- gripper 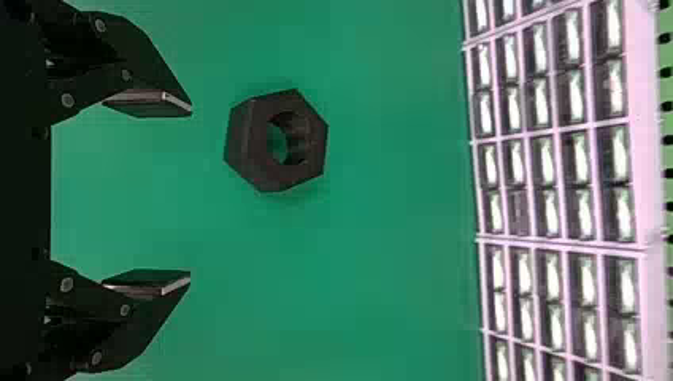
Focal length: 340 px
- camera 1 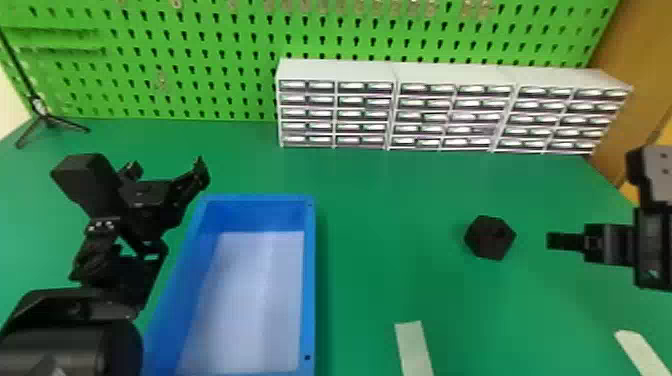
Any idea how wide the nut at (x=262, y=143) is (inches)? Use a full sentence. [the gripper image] For the nut at (x=262, y=143), the width is 4 in.
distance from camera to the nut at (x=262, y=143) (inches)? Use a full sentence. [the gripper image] From where the picture was taken, the nut at (x=262, y=143) is about 12 in away.
